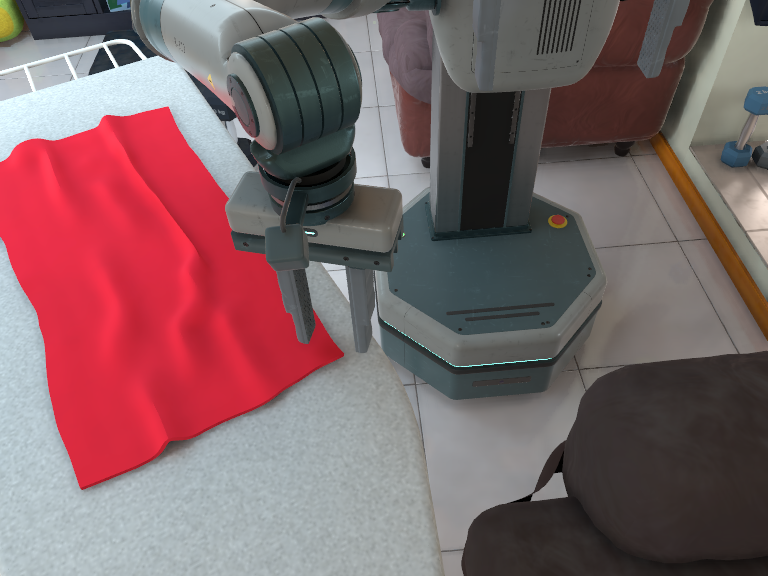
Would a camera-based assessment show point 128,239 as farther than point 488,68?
Yes

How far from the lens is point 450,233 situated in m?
1.62

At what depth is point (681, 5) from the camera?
1.613ft

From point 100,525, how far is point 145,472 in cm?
5.4

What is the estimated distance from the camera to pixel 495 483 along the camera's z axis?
1470 mm

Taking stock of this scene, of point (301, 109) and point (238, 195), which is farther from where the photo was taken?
point (238, 195)

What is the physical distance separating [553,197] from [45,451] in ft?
5.92

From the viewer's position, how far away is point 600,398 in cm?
92.9

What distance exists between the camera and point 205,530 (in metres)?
0.53

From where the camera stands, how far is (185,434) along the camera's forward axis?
0.58 metres

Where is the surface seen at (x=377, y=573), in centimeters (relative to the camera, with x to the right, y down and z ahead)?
(-0.5, 22.4, 50.6)

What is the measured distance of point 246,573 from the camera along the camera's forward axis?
510 millimetres

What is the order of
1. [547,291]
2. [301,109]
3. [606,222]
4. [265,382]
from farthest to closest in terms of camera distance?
1. [606,222]
2. [547,291]
3. [265,382]
4. [301,109]

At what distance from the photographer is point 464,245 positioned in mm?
1611

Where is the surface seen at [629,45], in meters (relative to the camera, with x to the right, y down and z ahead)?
(0.684, -0.676, 1.800)

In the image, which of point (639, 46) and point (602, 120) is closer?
point (639, 46)

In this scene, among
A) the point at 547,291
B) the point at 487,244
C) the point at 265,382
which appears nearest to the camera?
the point at 265,382

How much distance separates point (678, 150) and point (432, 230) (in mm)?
1006

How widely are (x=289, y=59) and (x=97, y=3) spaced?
116.81 inches

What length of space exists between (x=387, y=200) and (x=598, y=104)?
1.71 metres

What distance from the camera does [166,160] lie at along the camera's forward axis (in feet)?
2.83

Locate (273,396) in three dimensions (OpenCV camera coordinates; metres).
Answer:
(-0.104, 0.102, 0.608)

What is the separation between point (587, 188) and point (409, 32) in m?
0.77
